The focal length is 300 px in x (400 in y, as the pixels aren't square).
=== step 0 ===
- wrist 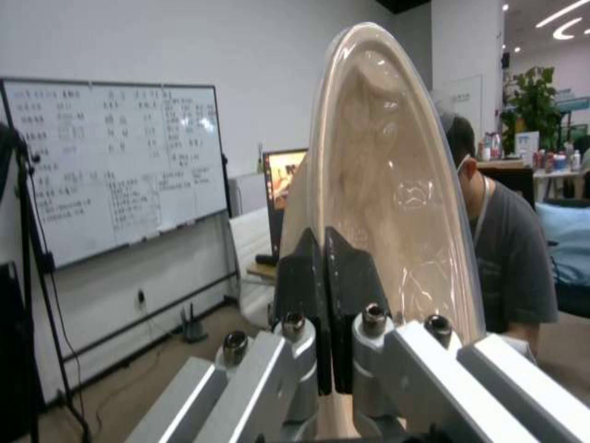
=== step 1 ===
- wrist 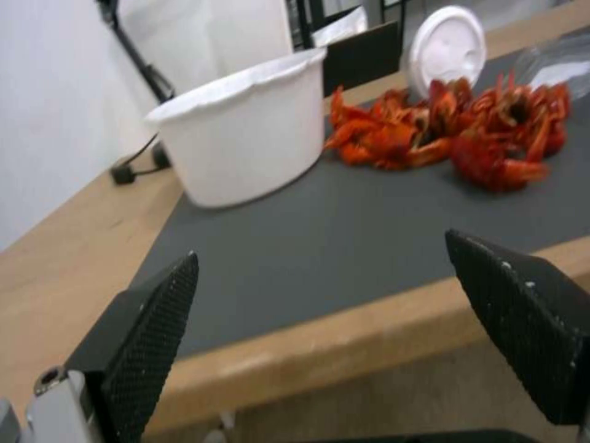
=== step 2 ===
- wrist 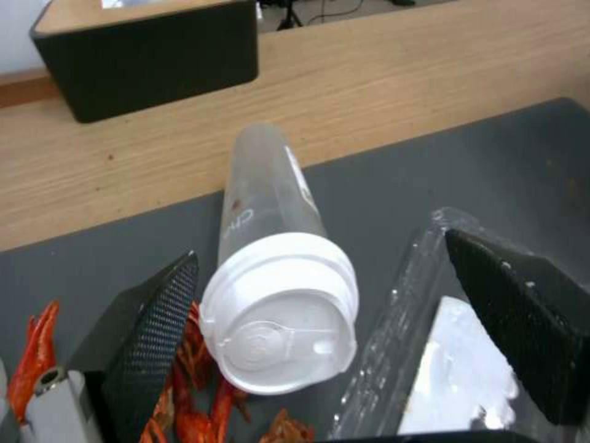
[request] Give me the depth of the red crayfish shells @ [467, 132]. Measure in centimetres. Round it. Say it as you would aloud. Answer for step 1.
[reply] twenty-four centimetres
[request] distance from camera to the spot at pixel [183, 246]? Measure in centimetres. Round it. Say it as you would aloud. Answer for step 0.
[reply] two hundred sixty-four centimetres
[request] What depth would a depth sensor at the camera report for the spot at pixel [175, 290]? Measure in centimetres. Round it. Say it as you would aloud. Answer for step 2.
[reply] ten centimetres
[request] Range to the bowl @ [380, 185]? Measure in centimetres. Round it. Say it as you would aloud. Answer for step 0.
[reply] twenty-one centimetres
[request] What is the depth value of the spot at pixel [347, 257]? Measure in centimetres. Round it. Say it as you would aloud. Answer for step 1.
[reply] twenty-two centimetres
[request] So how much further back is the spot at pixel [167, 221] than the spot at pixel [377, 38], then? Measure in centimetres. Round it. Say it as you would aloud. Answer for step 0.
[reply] two hundred fifteen centimetres
